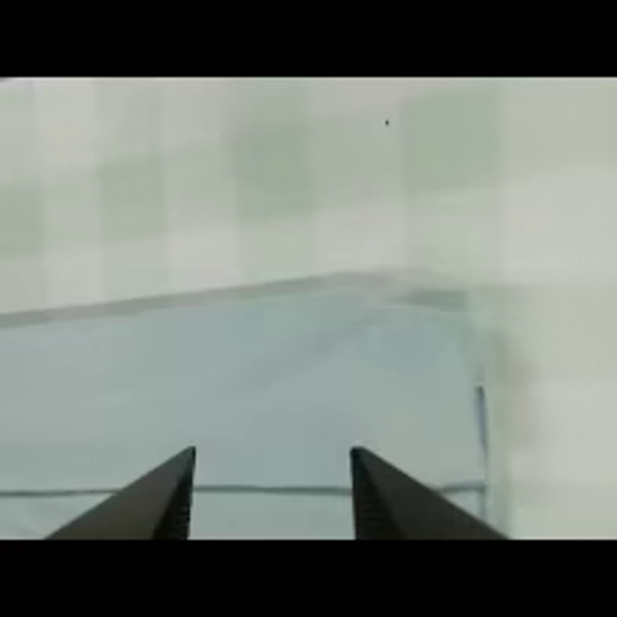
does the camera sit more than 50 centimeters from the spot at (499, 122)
No.

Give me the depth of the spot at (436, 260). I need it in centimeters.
26.3 centimeters.

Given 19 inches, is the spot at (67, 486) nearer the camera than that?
Yes.

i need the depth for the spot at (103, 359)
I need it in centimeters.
33.8 centimeters.

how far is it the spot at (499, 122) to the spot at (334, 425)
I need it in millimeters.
144 millimeters.

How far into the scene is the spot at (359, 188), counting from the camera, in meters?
0.276 meters.

